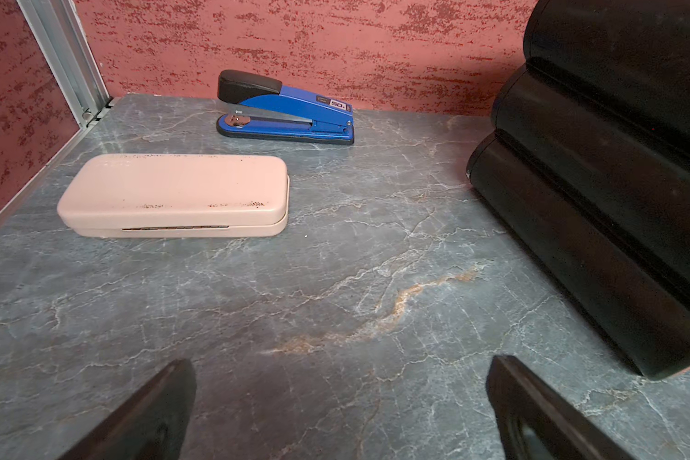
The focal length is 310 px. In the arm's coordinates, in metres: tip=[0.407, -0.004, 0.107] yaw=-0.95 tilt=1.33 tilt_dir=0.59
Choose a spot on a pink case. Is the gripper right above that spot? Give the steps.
Pink case: at (173, 195)
Spot straight below the gripper: (323, 456)
Offset right in the image ≈ -0.124 m
Offset up in the image ≈ 0.143 m
Image right, in the arm's axes = (cos(yaw), sin(yaw)) = (cos(-0.95), sin(-0.95)) = (0.582, -0.813)
Image up, in the arm's axes = (-sin(yaw), cos(yaw)) = (0.813, 0.582)
Move = offset right · image right + offset up · image up = -0.124 · (0.582, -0.813) + 0.143 · (0.813, 0.582) = (0.044, 0.184) m
New position = tip + move = (0.407, -0.004) + (0.044, 0.184) = (0.451, 0.180) m
Distance to move = √(0.044² + 0.184²) = 0.189 m
Lined up (within 0.02 m)? 0.189 ≥ 0.02, so no
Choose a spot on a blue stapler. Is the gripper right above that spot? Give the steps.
Blue stapler: at (287, 114)
Spot straight below the gripper: (323, 456)
Offset right in the image ≈ -0.055 m
Offset up in the image ≈ 0.279 m
Image right, in the arm's axes = (cos(yaw), sin(yaw)) = (cos(-0.95), sin(-0.95)) = (0.582, -0.813)
Image up, in the arm's axes = (-sin(yaw), cos(yaw)) = (0.813, 0.582)
Move = offset right · image right + offset up · image up = -0.055 · (0.582, -0.813) + 0.279 · (0.813, 0.582) = (0.195, 0.207) m
New position = tip + move = (0.407, -0.004) + (0.195, 0.207) = (0.602, 0.203) m
Distance to move = √(0.195² + 0.207²) = 0.284 m
Lined up (within 0.02 m)? 0.284 ≥ 0.02, so no
